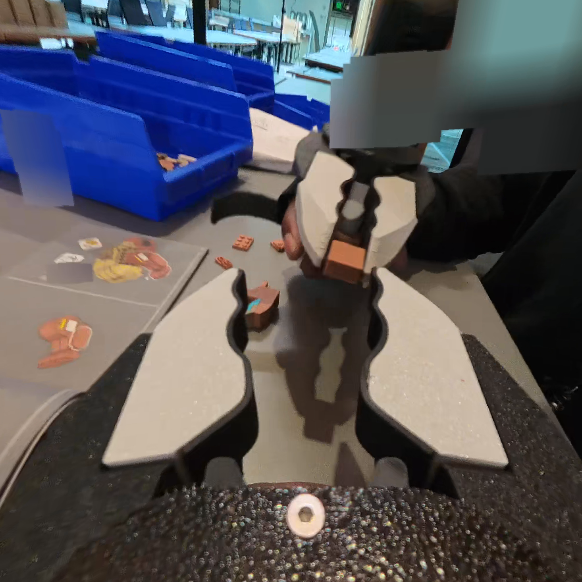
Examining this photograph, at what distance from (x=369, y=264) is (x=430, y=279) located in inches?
8.98

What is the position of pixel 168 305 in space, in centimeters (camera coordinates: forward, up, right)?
(25.4, -1.1, -9.4)

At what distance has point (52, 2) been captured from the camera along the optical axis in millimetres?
2250

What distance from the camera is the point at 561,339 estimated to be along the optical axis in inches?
9.31

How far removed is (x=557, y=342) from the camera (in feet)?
0.786

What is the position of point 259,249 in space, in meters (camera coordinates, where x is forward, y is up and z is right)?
(0.342, 0.045, -0.032)

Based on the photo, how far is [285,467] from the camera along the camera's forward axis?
17.3cm

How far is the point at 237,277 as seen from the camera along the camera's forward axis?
0.118 m

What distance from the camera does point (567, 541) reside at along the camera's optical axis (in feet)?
0.152

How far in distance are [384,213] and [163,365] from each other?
0.139m

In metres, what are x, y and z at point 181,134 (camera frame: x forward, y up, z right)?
(0.491, 0.233, -0.161)

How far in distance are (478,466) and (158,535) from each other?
55 mm

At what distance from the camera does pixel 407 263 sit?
371 millimetres

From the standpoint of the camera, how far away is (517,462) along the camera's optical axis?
0.057 m

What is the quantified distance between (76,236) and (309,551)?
34.4 centimetres

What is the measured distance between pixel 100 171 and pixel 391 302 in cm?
34.4

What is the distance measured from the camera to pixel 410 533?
0.045 meters
